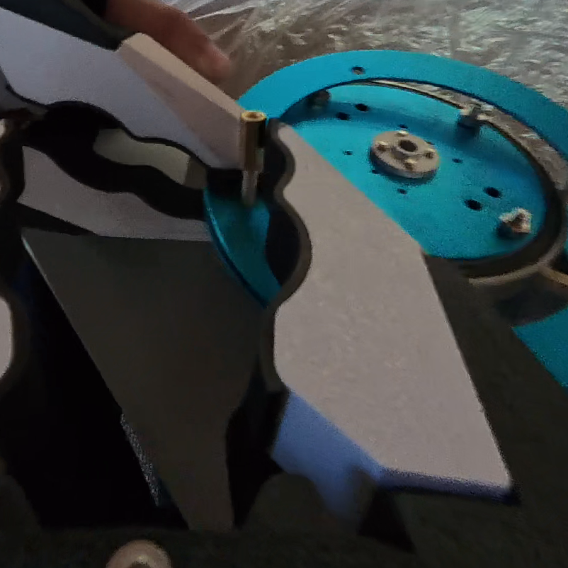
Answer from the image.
Give the depth of the surface at (435, 467) relative to the camera. (in centimetres)
around 7.2 cm

Would you say the surface at (367, 396) lies more than 20 cm from where the camera is? (Y/N)
N

From where the camera is, is the surface at (239, 274) the more distant one compared to the surface at (46, 552)? (Y/N)
Y

Depth estimate for the surface at (479, 543), please. (in centimetres)
around 6.7 cm

i need the depth for the surface at (231, 350)
(in centimetres)
around 19.6 cm

camera to the surface at (3, 316) distance pls
(in centimetres)
around 7.5 cm

